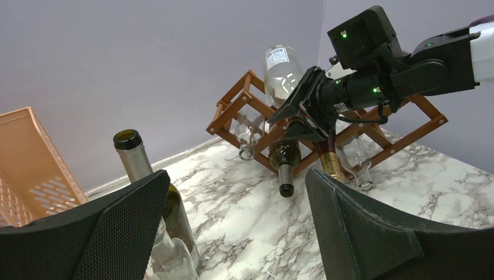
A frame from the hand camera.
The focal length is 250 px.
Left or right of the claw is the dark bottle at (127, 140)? left
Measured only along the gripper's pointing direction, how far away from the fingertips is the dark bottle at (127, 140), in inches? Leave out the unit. 3.7
